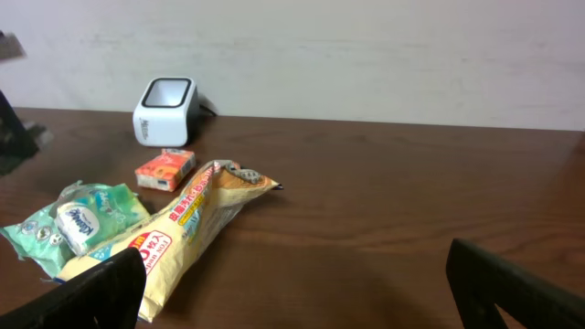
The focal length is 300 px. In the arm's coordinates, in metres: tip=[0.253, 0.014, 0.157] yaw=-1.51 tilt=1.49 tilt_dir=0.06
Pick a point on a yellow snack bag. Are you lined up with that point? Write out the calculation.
Yellow snack bag: pixel (171, 238)
Going straight down, the gripper lands: below the image
Error right in the image ≈ -0.093 m
Error up in the image ≈ 0.107 m
Image right, in the arm's axes = (cos(yaw), sin(yaw)) = (cos(-1.51), sin(-1.51)) = (0.061, -0.998)
Image up, in the arm's axes = (-sin(yaw), cos(yaw)) = (0.998, 0.061)
Move = error right * image right + error up * image up = -0.093 * (0.061, -0.998) + 0.107 * (0.998, 0.061) = (0.101, 0.099) m
Target = tip + move = (0.253, 0.014) + (0.101, 0.099) = (0.354, 0.113) m
Length of the move = sqrt(0.101^2 + 0.099^2) = 0.141 m
Lined up (within 0.02 m)? 0.141 >= 0.02, so no
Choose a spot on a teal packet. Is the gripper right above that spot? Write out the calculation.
Teal packet: pixel (96, 216)
Going straight down, the gripper lands: below the image
Error right in the image ≈ -0.188 m
Error up in the image ≈ 0.157 m
Image right, in the arm's axes = (cos(yaw), sin(yaw)) = (cos(-1.51), sin(-1.51)) = (0.061, -0.998)
Image up, in the arm's axes = (-sin(yaw), cos(yaw)) = (0.998, 0.061)
Move = error right * image right + error up * image up = -0.188 * (0.061, -0.998) + 0.157 * (0.998, 0.061) = (0.145, 0.197) m
Target = tip + move = (0.253, 0.014) + (0.145, 0.197) = (0.398, 0.211) m
Length of the move = sqrt(0.145^2 + 0.197^2) = 0.245 m
Lined up (within 0.02 m)? 0.245 >= 0.02, so no
